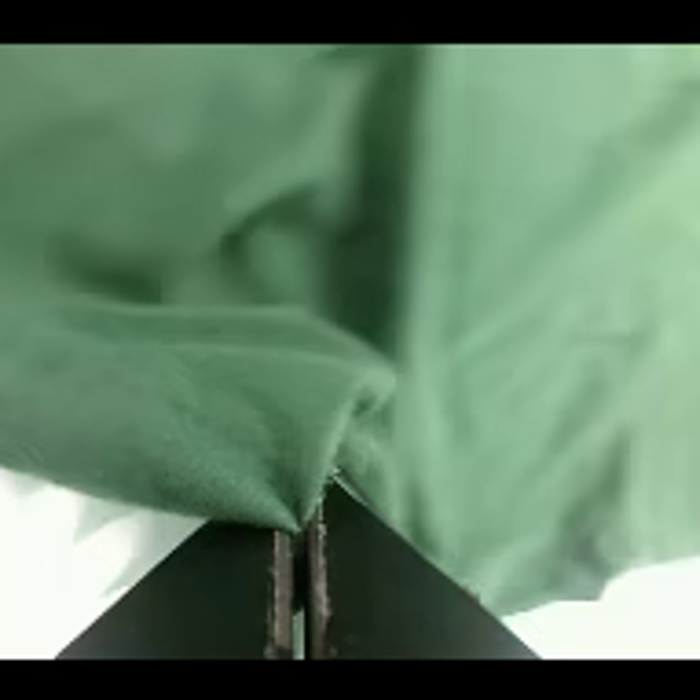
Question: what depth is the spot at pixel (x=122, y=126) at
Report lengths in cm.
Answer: 19.2 centimetres

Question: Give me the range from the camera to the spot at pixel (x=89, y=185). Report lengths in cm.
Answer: 19.0 centimetres

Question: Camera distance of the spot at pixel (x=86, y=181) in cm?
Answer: 18.9 centimetres

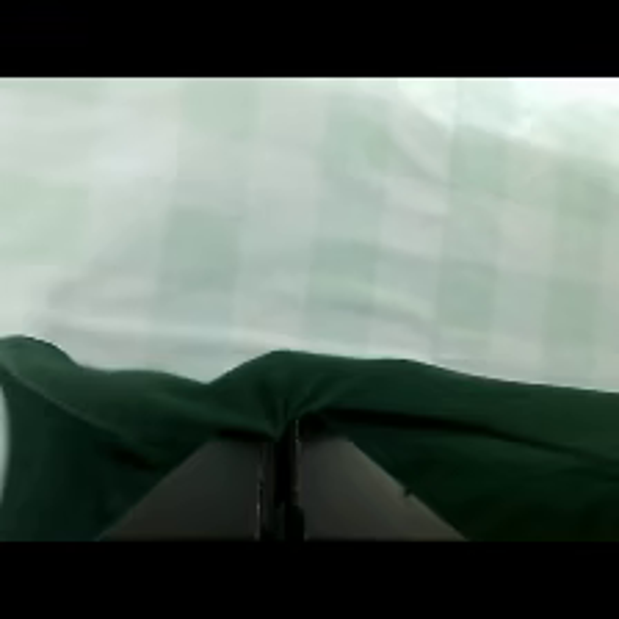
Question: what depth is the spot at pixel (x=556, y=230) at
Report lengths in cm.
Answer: 40.6 centimetres

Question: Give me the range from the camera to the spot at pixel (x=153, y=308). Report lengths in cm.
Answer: 32.4 centimetres

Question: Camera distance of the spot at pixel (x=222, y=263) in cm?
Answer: 33.7 centimetres

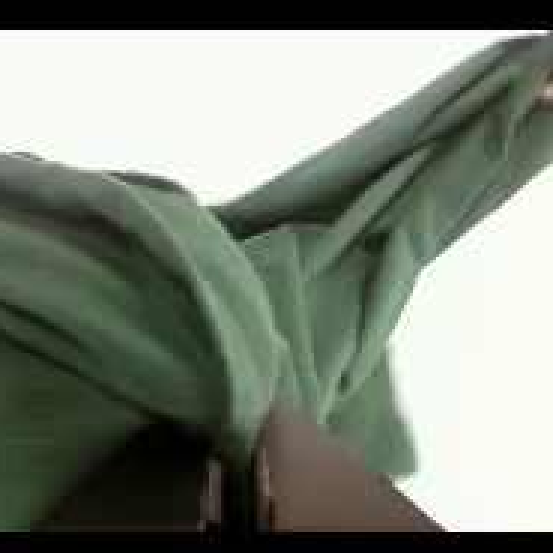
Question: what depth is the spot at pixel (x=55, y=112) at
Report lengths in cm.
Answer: 39.9 centimetres

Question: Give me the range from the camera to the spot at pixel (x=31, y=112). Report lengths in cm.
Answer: 39.1 centimetres

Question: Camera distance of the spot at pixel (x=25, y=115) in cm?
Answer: 38.8 centimetres

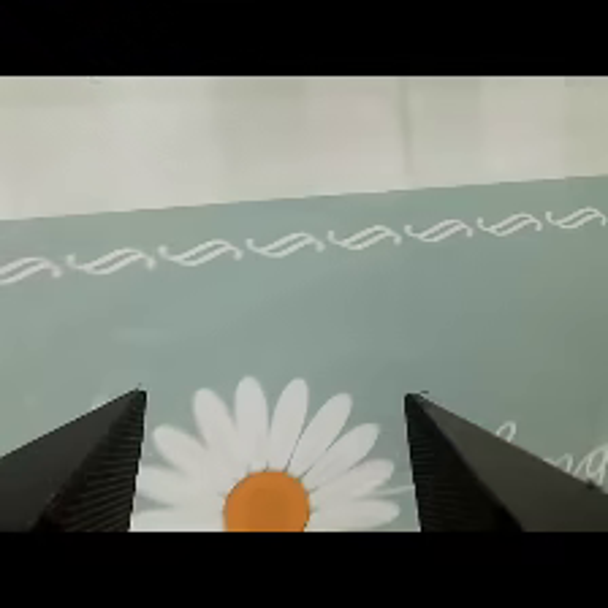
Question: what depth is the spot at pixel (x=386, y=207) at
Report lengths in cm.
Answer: 27.9 centimetres

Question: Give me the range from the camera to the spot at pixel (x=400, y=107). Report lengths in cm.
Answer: 27.5 centimetres

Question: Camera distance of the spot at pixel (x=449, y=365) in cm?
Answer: 29.4 centimetres

